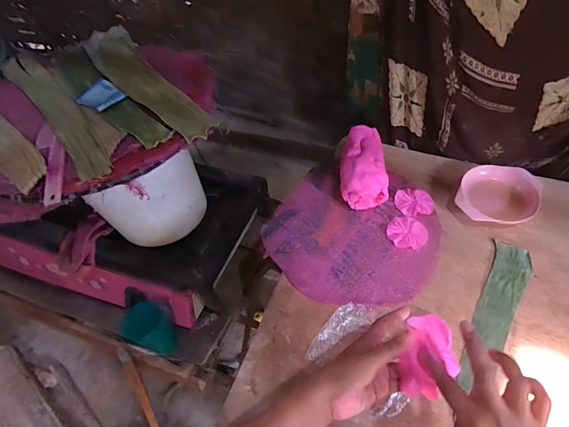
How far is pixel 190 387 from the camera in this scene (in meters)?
1.421

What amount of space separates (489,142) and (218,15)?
769 mm

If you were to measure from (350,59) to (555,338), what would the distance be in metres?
0.659

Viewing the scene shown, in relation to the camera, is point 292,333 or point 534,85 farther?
point 534,85

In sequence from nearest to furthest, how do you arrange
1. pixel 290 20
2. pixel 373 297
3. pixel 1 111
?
pixel 373 297 < pixel 1 111 < pixel 290 20

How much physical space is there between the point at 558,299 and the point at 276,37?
2.831ft

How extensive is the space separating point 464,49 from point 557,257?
1.365ft

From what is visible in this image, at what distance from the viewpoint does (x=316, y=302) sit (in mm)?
544

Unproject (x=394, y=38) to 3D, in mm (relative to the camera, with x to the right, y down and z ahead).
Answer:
(206, -324, 603)

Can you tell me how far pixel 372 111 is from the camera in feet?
2.607

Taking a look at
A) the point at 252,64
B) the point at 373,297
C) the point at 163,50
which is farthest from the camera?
the point at 252,64

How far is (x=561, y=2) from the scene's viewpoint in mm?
479

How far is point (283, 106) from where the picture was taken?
1002 millimetres

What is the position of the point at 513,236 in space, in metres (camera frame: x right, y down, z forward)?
(0.438, 0.043, 0.588)

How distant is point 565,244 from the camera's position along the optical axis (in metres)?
0.571

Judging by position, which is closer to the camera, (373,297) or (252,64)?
(373,297)

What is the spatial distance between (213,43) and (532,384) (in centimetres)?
105.6

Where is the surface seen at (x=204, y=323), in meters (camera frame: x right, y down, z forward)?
(-0.176, 0.250, 0.763)

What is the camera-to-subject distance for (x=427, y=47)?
58.9cm

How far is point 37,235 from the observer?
0.995m

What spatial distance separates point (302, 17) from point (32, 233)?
2.999ft

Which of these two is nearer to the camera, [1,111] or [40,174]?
[40,174]

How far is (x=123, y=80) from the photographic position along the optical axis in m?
0.626
